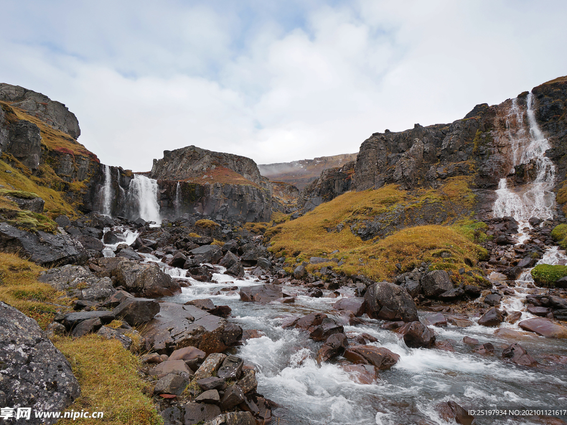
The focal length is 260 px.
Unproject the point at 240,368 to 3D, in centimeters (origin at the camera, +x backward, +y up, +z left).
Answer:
(-717, -427, 116)

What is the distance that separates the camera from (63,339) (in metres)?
7.07

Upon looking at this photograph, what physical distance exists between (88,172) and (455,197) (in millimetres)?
72499

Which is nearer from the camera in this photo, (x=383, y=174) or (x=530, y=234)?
(x=530, y=234)

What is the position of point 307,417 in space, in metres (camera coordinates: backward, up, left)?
(-6.87, -5.42, -0.66)

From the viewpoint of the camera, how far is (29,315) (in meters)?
7.60

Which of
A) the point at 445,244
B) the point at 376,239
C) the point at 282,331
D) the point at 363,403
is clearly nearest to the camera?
the point at 363,403

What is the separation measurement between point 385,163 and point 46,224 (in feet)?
169

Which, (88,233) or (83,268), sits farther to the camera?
(88,233)

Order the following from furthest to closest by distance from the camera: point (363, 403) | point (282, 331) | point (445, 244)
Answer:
1. point (445, 244)
2. point (282, 331)
3. point (363, 403)

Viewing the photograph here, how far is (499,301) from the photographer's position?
15.1 meters

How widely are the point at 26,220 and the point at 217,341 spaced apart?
518 inches

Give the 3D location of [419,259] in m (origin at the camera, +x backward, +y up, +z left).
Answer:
(-21.47, -3.92, -11.41)

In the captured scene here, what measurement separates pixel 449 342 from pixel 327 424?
25.7 ft

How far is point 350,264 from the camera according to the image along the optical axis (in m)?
24.5

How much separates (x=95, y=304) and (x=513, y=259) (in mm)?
27354

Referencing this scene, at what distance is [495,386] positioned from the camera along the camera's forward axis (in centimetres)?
818

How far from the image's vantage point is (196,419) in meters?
5.59

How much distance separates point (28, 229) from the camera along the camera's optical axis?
14.2 m

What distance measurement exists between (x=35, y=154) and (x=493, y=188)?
7436cm

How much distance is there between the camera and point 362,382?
335 inches

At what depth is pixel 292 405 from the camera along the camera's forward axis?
24.0 feet

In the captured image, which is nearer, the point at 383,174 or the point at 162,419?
the point at 162,419
